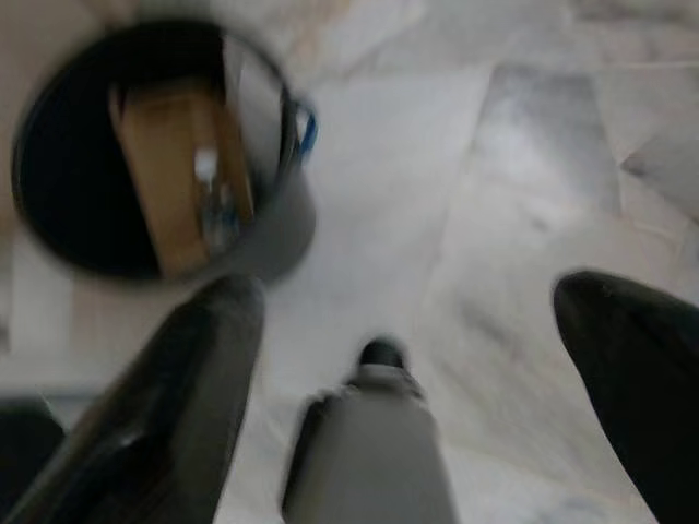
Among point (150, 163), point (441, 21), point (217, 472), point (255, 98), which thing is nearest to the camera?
point (217, 472)

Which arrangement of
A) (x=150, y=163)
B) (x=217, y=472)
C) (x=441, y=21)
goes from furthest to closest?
(x=441, y=21) > (x=150, y=163) > (x=217, y=472)

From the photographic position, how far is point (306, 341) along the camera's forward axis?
65.5 cm

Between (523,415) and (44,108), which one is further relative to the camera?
(523,415)

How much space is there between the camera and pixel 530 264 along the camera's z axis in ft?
2.134

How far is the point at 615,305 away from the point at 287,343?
60.8cm

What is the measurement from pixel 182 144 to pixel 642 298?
1.923ft

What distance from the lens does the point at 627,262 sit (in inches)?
25.25

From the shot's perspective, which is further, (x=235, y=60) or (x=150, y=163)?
(x=150, y=163)

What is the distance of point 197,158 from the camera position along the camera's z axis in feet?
1.952

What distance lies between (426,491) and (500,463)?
0.606 m

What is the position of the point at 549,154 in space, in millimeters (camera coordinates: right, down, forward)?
(313, -151, 682)

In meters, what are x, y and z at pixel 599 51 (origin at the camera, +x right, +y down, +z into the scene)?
(0.403, -0.319, 0.706)

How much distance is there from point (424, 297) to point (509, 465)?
0.835 ft

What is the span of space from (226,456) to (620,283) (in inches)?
3.18

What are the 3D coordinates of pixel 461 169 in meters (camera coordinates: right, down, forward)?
(0.178, -0.128, 0.690)

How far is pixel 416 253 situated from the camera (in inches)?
26.31

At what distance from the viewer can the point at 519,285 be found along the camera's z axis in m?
0.646

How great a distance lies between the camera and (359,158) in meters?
0.710

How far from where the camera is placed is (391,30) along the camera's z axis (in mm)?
754

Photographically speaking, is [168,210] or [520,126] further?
[520,126]

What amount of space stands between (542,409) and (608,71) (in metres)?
0.532

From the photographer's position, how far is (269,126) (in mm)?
451
